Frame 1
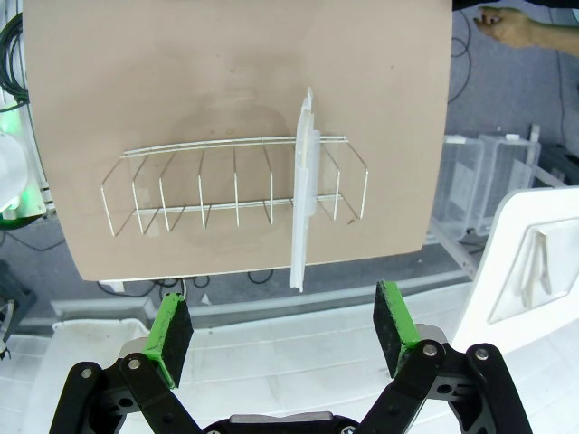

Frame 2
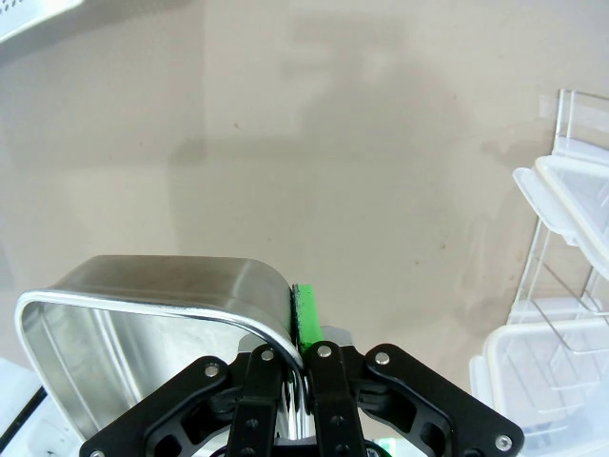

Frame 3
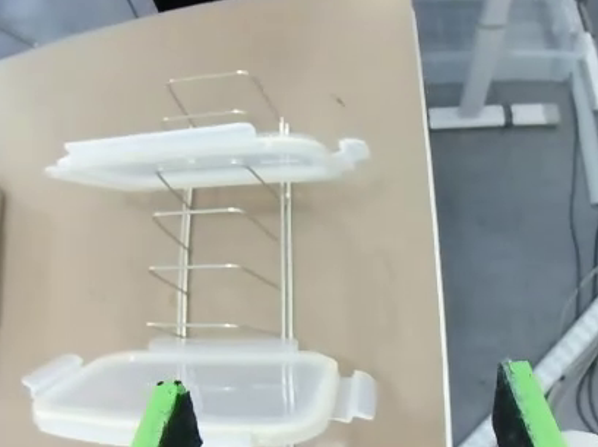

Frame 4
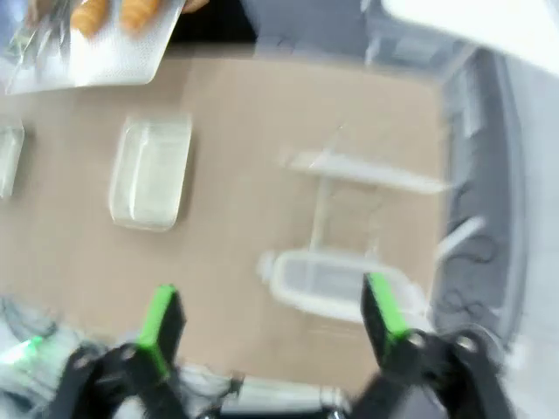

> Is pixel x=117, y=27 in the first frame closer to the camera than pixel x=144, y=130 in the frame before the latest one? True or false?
true
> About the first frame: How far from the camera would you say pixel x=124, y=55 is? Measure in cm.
34.2
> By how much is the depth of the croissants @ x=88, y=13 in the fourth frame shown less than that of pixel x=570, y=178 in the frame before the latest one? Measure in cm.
103.3
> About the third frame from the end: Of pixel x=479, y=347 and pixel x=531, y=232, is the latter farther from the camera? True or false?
false
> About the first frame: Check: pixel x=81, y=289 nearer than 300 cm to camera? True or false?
true
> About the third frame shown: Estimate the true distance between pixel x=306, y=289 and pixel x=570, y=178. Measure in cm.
127.7
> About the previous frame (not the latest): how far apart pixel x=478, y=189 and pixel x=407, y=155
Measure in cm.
107.2
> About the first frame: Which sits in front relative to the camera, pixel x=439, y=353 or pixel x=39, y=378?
pixel x=439, y=353
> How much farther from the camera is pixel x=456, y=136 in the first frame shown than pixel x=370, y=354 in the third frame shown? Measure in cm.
87.8
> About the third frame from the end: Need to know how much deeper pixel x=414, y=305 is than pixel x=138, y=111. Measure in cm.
4.4
